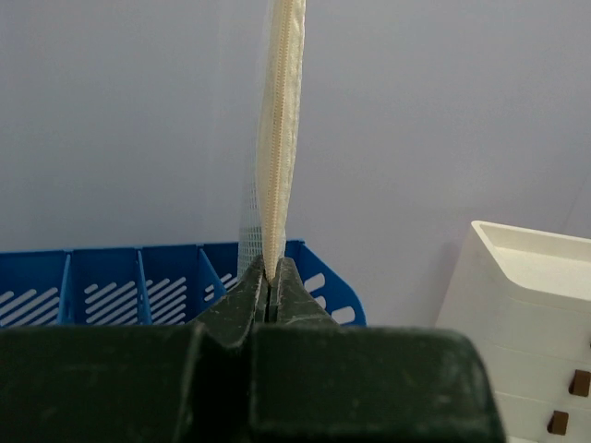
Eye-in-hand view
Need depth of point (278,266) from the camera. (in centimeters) 12.9 cm or so.
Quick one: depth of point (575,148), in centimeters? Depth: 73.2 cm.
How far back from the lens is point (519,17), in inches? 21.8 in.
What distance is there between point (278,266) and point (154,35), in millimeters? About 329 mm apart.
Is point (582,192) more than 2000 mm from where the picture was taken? No.
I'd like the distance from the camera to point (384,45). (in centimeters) Close to 47.9 cm.
